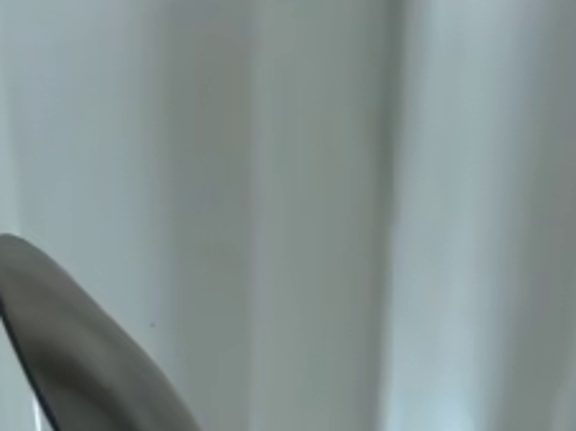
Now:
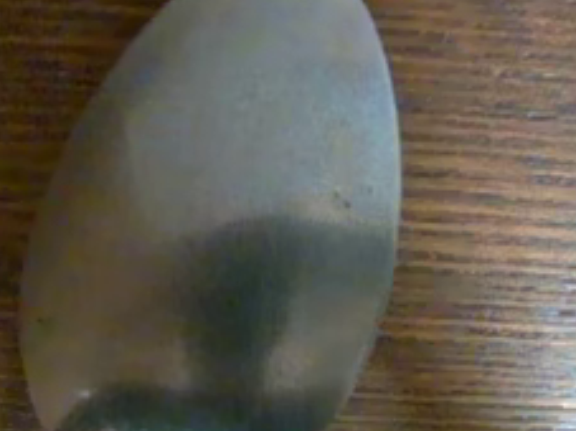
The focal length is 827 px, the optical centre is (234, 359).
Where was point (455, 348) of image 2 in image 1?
out of view
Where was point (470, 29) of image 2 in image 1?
out of view
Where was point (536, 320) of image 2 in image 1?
out of view
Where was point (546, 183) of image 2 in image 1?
out of view
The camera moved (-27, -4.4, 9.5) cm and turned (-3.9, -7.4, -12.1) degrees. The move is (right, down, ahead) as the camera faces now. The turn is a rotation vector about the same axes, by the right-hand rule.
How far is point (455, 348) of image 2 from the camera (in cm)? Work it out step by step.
In image 1: out of view, so can't triangulate
Depth ≈ 7.9 cm
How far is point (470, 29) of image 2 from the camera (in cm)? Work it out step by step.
In image 1: out of view, so can't triangulate
Depth ≈ 6.6 cm
